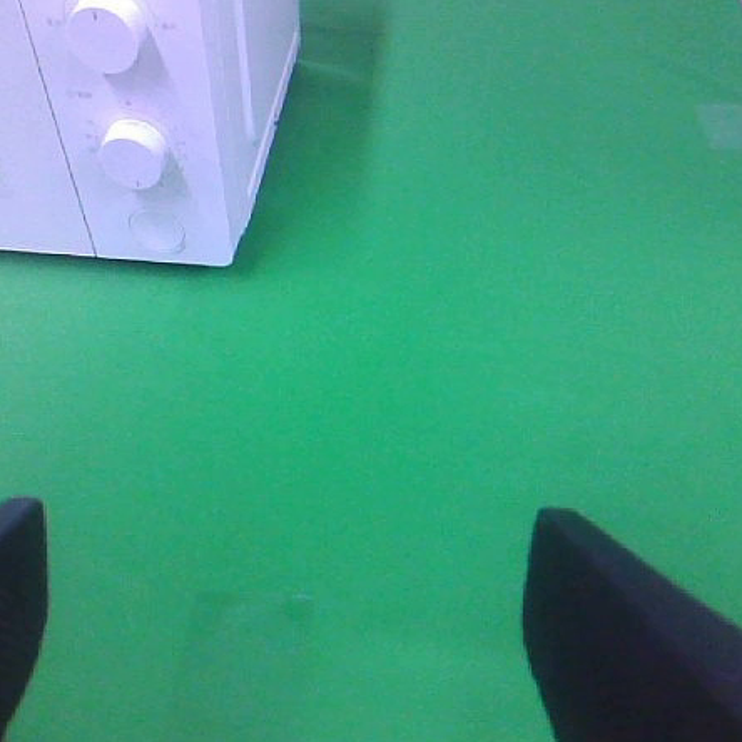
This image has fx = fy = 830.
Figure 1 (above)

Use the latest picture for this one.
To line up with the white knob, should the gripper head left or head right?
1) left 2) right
1) left
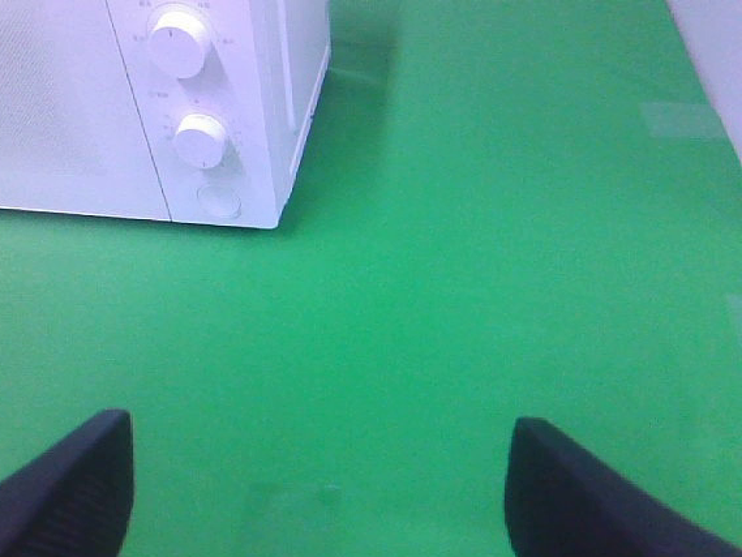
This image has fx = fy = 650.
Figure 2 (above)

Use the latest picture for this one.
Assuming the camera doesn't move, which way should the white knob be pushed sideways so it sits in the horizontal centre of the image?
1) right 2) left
1) right
